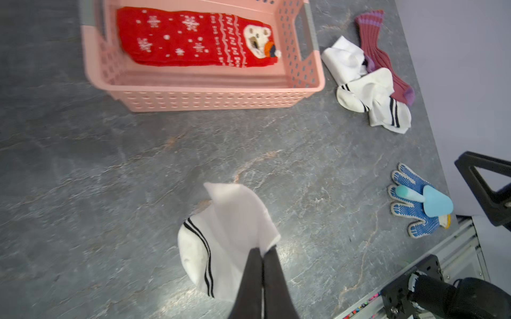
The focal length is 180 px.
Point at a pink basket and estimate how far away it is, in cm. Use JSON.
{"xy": [151, 89], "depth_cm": 19.6}
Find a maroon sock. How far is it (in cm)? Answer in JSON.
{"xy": [370, 21], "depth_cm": 44.9}
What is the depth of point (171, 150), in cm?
26.8
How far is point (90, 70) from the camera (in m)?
0.179
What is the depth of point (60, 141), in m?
0.225
